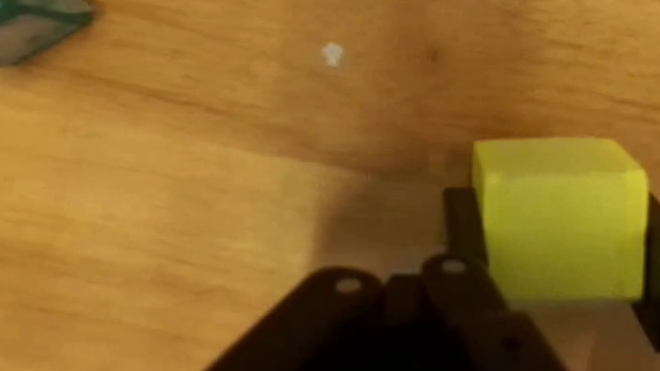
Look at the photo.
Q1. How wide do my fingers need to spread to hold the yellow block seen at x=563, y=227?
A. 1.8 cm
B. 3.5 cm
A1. B. 3.5 cm

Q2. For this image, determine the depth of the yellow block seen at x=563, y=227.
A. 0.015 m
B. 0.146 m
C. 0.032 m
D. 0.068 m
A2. B. 0.146 m

